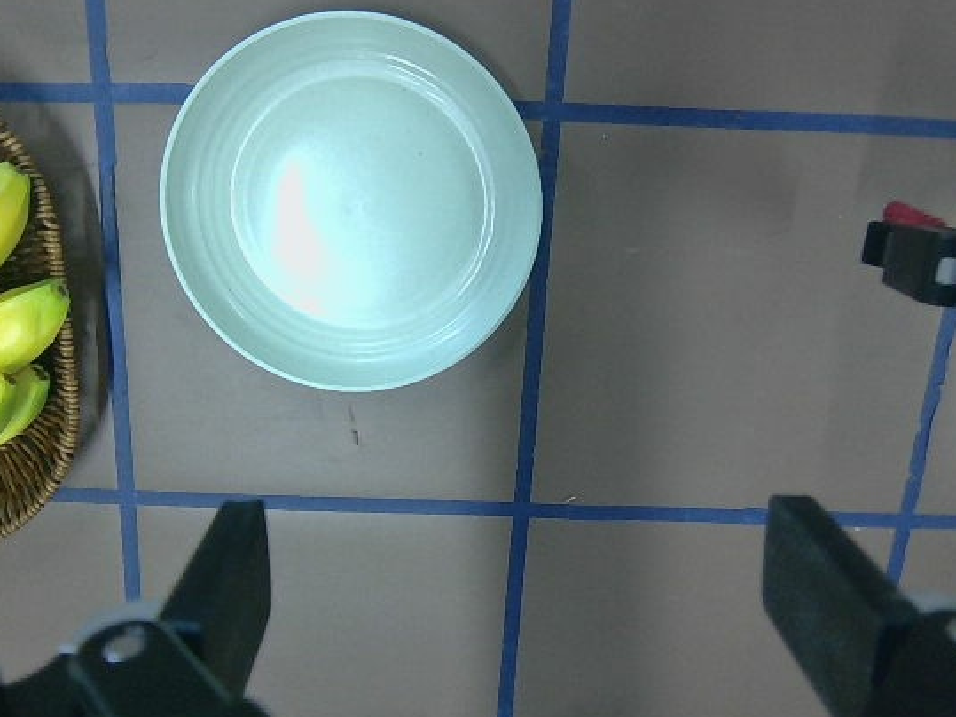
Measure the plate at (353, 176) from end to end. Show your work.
Actual span: about 19.5 cm
Edges: (160, 200), (540, 200)
Span in pixels = 540 - 160 = 380 px
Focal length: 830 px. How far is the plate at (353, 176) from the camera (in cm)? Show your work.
Depth = focal length * actual span / span in pixels = 830 * 19.5 / 380 = 42.6 cm
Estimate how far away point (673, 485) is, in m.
0.503
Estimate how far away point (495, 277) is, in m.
0.449
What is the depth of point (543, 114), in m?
0.443
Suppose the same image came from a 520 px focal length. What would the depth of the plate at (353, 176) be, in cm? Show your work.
Depth = focal length * actual span / span in pixels = 520 * 19.5 / 380 = 26.7 cm
